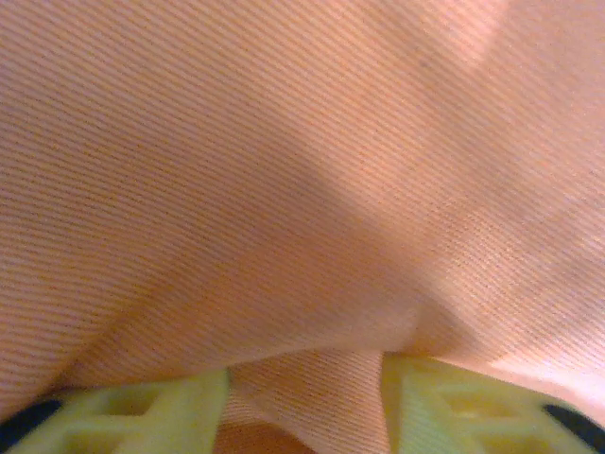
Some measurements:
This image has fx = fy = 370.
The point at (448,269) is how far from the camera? 8.2 cm
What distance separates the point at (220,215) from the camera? 7.1 cm
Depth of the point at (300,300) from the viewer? 7.8 cm
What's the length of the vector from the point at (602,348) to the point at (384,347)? 5.4 cm
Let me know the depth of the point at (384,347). 8.5 cm
